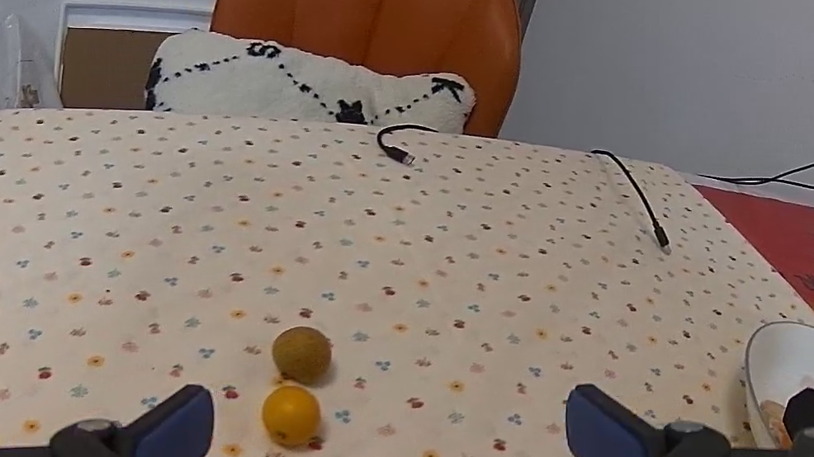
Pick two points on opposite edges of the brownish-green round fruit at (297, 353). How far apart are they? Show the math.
Real size ≈ 2.9 cm
Edges: (272, 346), (331, 363)
Size in pixels = sqrt((331 - 272)^2 + (363 - 346)^2) = 61 px
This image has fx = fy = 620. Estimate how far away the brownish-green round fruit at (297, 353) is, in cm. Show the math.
Depth = focal length * real size / size in pixels = 620 * 2.9 / 61 = 29.5 cm
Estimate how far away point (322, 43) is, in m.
0.94
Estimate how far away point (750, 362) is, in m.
0.32
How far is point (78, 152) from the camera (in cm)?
40.9
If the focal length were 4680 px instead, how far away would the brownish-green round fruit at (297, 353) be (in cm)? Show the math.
Depth = focal length * real size / size in pixels = 4680 * 2.9 / 61 = 222.5 cm
